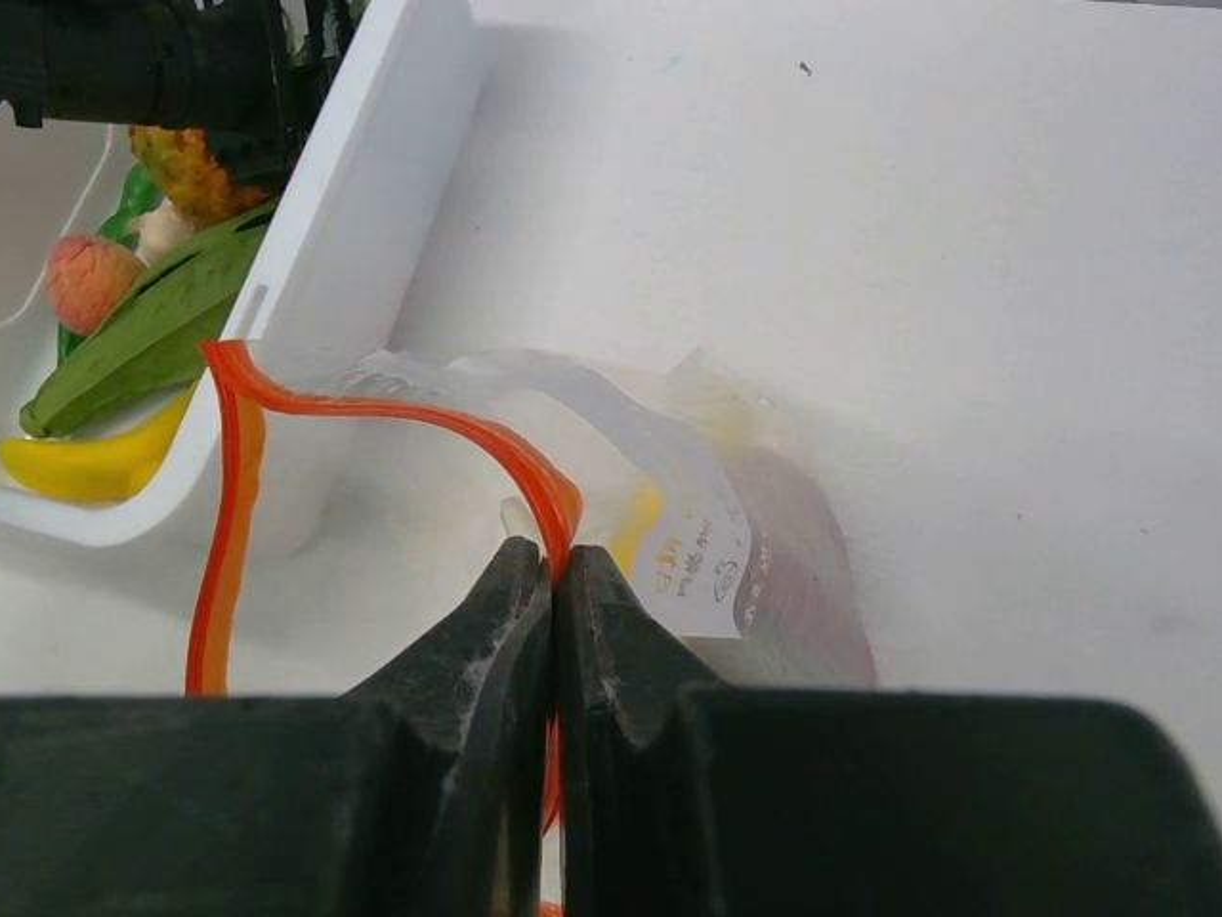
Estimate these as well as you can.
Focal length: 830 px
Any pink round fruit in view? Yes
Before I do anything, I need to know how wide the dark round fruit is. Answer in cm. I can't spot any dark round fruit.
